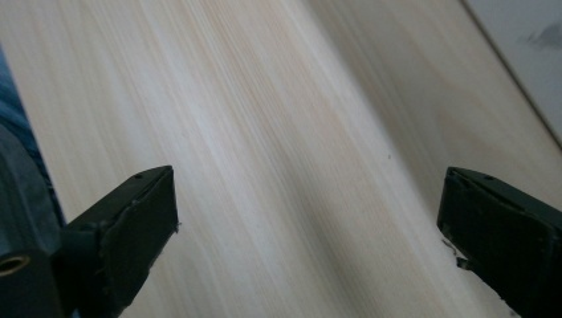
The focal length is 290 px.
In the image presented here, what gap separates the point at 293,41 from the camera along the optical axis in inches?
7.32

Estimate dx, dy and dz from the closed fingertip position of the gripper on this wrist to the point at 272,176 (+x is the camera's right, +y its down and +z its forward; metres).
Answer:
(-0.014, 0.005, 0.065)

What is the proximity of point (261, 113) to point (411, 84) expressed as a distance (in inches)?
3.67

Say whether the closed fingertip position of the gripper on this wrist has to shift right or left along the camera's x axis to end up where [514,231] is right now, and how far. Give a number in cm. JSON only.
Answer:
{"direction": "right", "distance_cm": 4.6}

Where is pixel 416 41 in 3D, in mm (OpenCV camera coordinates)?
(84, -72, 177)

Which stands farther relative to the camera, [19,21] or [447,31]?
[19,21]

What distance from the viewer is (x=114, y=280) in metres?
0.06

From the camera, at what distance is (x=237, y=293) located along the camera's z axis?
17.0 cm

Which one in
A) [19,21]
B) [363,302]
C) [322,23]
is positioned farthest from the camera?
[19,21]

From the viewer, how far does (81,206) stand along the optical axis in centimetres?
18.7

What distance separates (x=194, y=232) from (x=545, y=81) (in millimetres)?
222

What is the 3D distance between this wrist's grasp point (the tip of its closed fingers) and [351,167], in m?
0.07

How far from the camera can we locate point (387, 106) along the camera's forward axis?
174 mm

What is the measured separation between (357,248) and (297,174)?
5.5 centimetres

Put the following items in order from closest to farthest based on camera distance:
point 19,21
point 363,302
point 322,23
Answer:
point 363,302 < point 322,23 < point 19,21

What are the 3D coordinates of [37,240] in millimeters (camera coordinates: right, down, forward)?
(-159, 54, 188)

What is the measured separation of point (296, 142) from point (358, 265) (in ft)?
0.27

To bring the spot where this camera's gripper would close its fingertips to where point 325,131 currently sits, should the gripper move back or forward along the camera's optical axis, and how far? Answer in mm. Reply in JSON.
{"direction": "forward", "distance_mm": 64}

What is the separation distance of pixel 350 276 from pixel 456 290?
0.06 m

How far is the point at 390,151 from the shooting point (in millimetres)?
171

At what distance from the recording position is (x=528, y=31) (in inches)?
6.65

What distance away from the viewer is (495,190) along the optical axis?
2.94 inches

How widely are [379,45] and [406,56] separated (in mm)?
17

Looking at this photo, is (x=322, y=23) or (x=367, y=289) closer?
(x=367, y=289)

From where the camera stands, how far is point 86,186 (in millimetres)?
188

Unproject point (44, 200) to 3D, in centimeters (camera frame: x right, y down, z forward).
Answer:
(-15.9, 2.8, 19.3)
